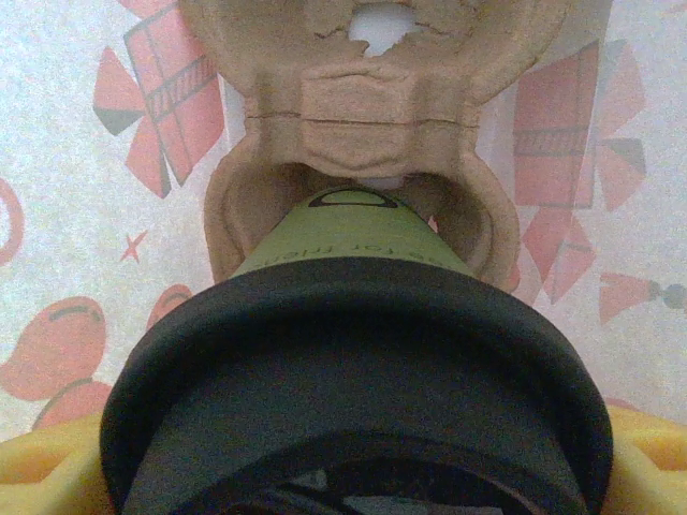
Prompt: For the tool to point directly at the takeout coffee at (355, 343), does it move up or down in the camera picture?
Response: That's a move up.

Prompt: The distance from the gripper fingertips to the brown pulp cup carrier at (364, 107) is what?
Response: roughly 3.0 inches

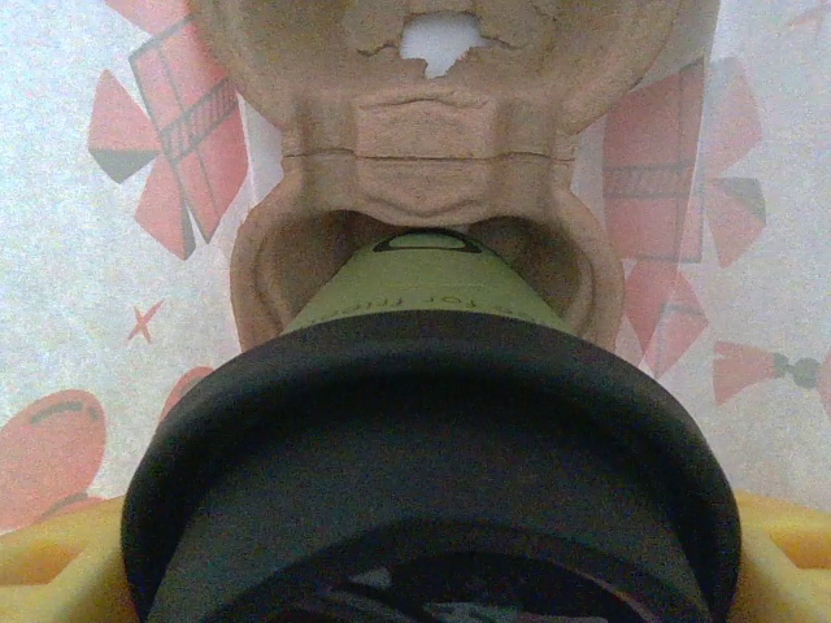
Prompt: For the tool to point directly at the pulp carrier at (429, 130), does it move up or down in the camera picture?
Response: That's a move up.

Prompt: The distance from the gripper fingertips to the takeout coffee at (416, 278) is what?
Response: roughly 1.6 inches

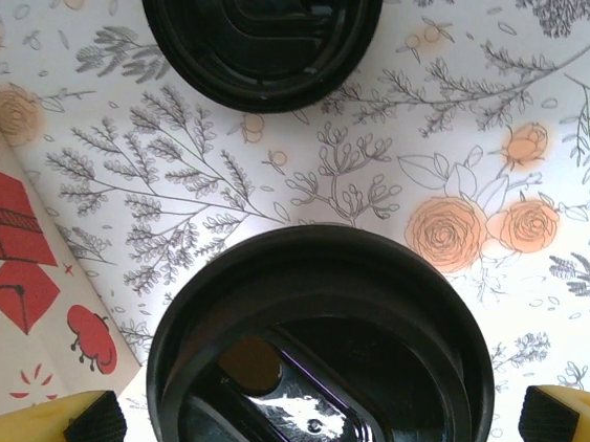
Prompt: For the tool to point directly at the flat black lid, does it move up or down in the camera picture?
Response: That's a move up.

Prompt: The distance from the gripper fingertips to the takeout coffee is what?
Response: roughly 0.5 inches

